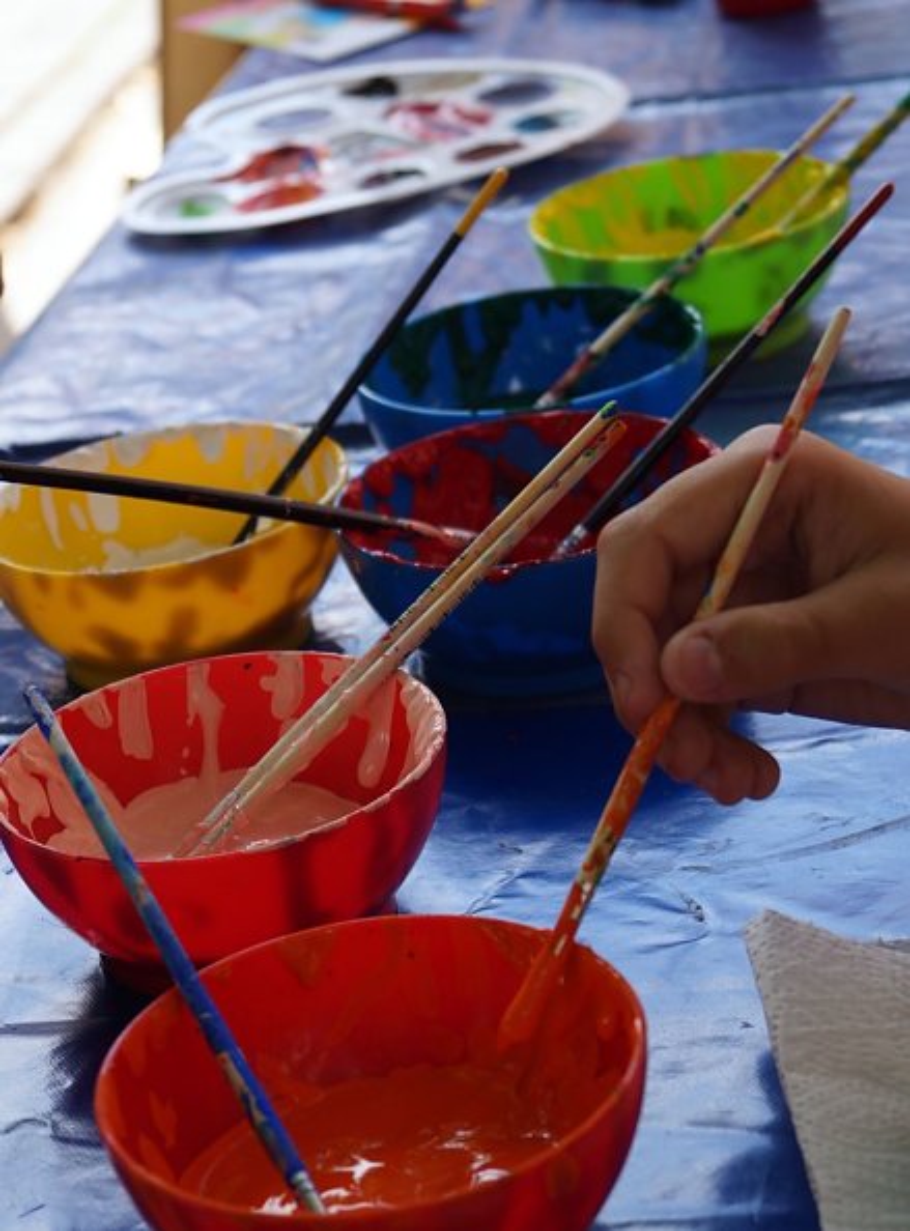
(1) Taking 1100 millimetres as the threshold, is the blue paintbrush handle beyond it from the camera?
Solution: No
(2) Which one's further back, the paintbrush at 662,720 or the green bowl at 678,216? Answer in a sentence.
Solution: Out of the paintbrush at 662,720 and the green bowl at 678,216, the one further from the camera is the green bowl.
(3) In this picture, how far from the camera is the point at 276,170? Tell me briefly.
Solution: The scene depth at the point at 276,170 is 1458 millimetres.
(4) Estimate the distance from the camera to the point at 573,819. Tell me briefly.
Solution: The scene depth at the point at 573,819 is 829 millimetres.
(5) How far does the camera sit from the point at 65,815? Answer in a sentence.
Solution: The point at 65,815 appears at a camera distance of 798 millimetres.
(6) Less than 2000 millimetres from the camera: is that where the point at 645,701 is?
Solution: Yes
